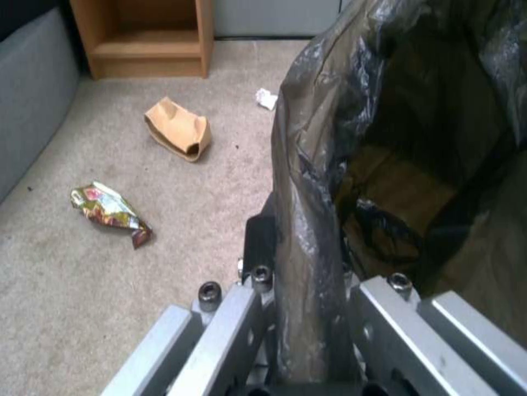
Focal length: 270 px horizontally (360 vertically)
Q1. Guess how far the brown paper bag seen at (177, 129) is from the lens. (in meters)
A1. around 0.690 m

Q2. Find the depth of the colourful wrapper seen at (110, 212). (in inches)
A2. around 21.1 in

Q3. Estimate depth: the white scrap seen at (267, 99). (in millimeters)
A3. around 833 mm

